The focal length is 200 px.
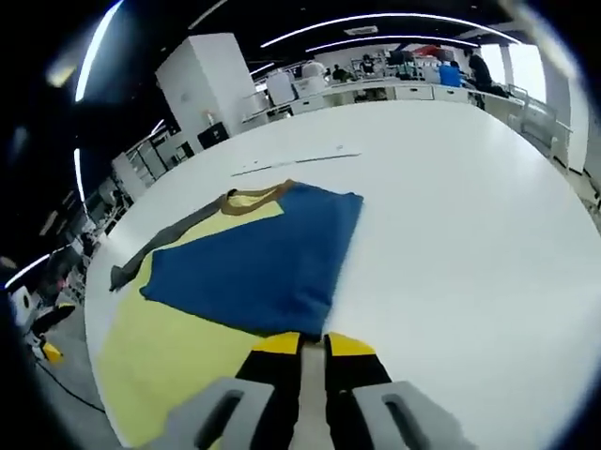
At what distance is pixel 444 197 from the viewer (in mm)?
176

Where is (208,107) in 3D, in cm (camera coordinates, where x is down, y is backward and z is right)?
(-182.6, -197.3, -138.8)

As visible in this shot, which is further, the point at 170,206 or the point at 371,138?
the point at 170,206

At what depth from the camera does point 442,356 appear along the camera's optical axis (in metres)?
0.085

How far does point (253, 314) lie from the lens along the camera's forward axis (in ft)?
0.475

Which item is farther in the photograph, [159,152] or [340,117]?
[159,152]

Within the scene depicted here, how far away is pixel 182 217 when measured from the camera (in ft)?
1.199

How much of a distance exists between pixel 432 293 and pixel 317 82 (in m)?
2.417

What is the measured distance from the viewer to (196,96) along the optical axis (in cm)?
184.3

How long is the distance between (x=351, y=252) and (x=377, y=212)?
0.186 feet

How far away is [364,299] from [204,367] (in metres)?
0.144

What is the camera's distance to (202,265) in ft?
0.673

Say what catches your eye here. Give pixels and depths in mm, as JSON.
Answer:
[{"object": "collar", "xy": [254, 200], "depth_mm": 282}, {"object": "thin pale strip", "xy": [291, 162], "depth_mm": 357}]

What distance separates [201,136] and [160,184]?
1568 millimetres

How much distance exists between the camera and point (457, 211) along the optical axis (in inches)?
6.18

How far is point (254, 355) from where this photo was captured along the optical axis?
79 millimetres

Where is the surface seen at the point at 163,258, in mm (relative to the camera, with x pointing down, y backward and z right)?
(27, -249, -229)

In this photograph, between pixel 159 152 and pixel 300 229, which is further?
pixel 159 152
